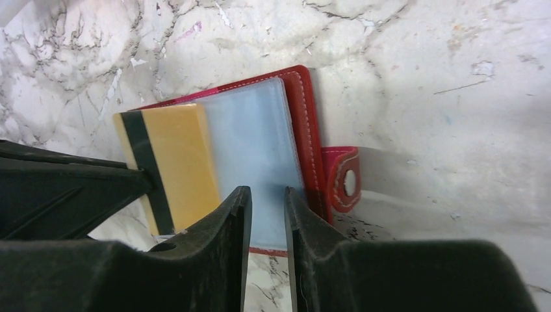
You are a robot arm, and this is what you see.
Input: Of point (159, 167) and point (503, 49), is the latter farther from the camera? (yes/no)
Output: no
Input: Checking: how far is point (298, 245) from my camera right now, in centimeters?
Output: approximately 7.4 cm
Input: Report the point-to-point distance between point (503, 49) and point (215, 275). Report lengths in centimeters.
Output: approximately 12.2 cm
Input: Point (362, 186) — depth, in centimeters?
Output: approximately 13.7 cm
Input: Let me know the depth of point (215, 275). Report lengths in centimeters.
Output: approximately 6.9 cm
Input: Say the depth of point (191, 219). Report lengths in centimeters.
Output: approximately 18.2 cm
